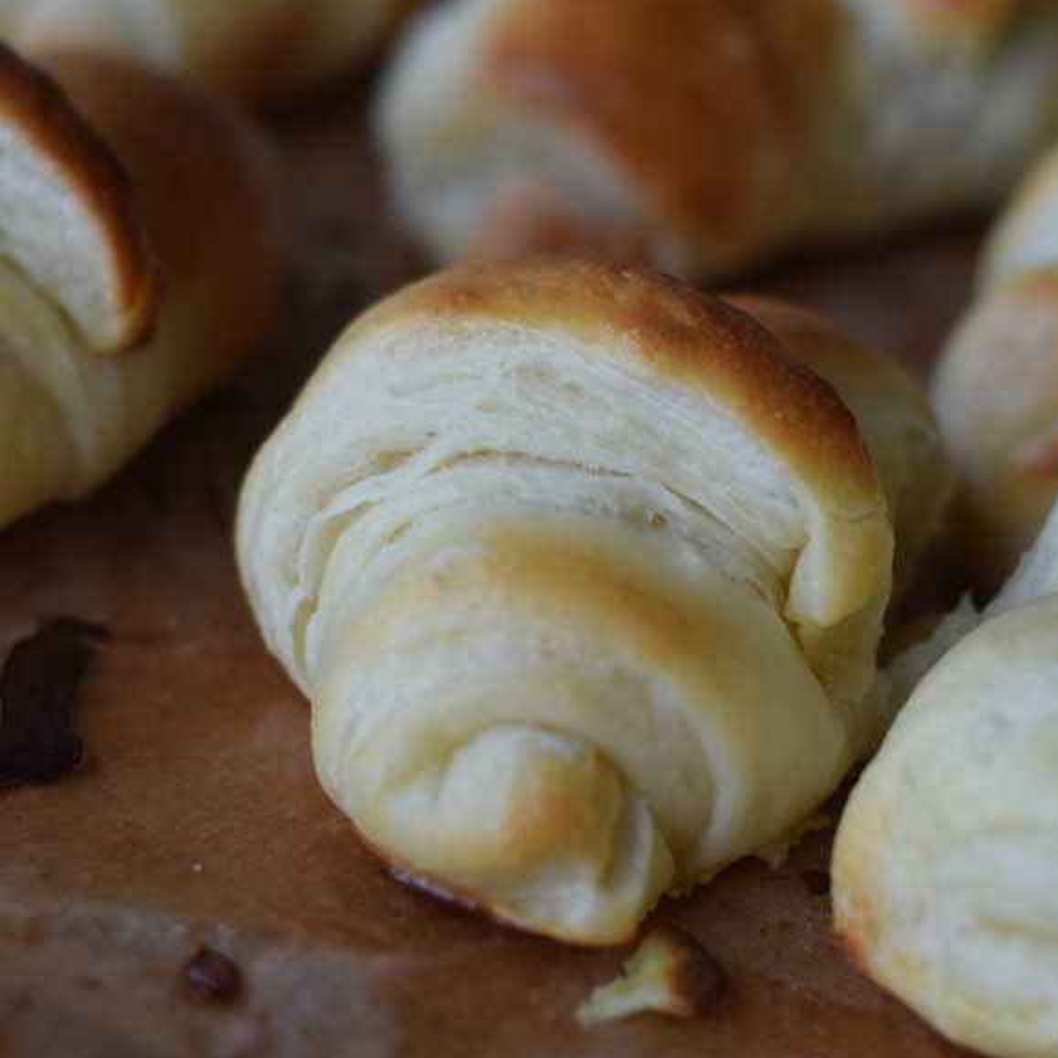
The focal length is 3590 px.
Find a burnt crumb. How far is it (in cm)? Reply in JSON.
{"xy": [660, 980], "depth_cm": 29.1}
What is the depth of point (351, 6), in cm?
43.4
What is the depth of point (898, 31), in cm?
41.1
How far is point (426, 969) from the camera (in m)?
0.29
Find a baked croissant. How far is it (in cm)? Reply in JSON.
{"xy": [753, 35], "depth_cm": 40.0}
